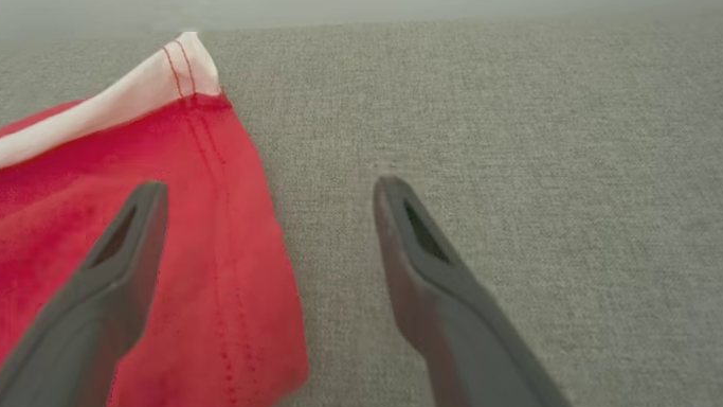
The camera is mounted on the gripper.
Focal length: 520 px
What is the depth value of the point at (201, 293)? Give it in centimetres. 16.5 centimeters, roughly.
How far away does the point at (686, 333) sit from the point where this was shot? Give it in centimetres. Depth: 16.9 centimeters.
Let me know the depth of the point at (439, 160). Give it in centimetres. Around 20.8 centimeters.
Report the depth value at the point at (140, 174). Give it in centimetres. Its depth is about 19.5 centimeters.
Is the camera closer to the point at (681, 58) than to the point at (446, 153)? no
